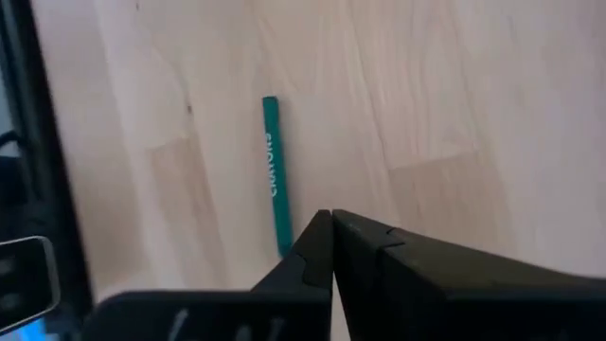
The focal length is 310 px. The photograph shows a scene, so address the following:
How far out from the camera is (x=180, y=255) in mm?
172

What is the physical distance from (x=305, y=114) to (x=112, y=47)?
123 millimetres

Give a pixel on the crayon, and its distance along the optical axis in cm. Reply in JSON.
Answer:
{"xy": [276, 175], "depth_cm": 15.5}

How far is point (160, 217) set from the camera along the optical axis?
0.174 metres

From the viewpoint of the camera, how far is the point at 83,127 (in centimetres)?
18.4

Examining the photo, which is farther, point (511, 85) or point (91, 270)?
point (91, 270)

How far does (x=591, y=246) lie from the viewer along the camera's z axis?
130 millimetres

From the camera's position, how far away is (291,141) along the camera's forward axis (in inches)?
6.14

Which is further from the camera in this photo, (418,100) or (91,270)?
(91,270)

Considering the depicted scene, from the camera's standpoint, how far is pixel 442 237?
5.60 inches

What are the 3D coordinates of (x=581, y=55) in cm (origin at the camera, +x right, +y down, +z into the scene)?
(11.9, -4.9, 12.8)

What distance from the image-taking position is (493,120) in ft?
0.446

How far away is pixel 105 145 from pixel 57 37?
0.244ft

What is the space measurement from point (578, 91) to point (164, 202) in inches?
8.15

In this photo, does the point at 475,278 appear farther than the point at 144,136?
No

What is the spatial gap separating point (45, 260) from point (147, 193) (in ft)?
0.219

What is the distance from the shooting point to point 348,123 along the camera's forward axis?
0.150 m

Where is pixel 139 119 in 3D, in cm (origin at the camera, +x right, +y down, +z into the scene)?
(-9.3, -2.9, 17.5)
